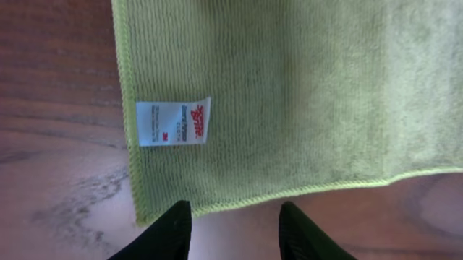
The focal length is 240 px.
Suppose the photo fades out column by column, beginning on the right. Is the green cloth at pixel x=328, y=75 gone before the middle of the picture?
[A] yes
[B] no
=> A
If someone blew on the green cloth at pixel x=328, y=75 from the side facing the middle of the photo, which way would it drift in the image, left or right?
[A] right
[B] left
=> A
